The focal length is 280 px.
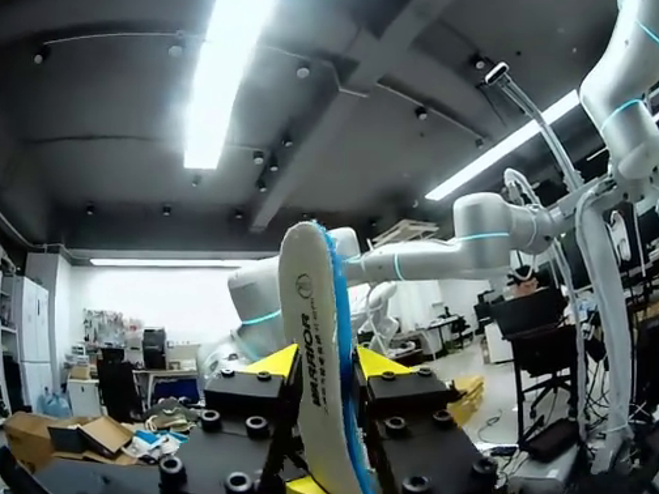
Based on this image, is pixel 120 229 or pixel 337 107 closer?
pixel 337 107

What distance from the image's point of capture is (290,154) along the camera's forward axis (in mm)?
3093

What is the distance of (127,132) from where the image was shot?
2365 millimetres

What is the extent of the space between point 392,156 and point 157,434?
4158 mm

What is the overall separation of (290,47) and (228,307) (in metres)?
3.987

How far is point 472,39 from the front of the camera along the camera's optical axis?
1.941 metres

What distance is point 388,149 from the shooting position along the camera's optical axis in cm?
375.4

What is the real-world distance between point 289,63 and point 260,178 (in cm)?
190.5

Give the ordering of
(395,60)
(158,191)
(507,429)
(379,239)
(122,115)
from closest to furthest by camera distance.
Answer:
(507,429)
(395,60)
(122,115)
(158,191)
(379,239)

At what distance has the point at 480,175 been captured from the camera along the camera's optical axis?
4300mm

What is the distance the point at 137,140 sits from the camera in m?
2.536

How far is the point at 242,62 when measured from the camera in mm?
1273

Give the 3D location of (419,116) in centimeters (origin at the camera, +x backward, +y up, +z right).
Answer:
(-310.4, 165.0, 113.5)

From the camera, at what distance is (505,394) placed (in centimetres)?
209.2

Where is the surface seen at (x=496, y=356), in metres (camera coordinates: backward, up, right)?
(-3.388, -1.645, 2.515)

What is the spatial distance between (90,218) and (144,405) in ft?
10.270

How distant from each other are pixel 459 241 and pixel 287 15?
1933 millimetres

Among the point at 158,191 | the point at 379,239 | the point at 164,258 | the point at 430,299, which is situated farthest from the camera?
the point at 430,299

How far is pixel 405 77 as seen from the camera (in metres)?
2.449

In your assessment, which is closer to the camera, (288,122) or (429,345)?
(288,122)

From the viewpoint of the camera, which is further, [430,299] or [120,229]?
[430,299]

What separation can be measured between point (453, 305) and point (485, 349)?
252.2 cm

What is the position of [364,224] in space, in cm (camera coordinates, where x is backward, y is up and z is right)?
(-590.7, 49.3, 74.4)
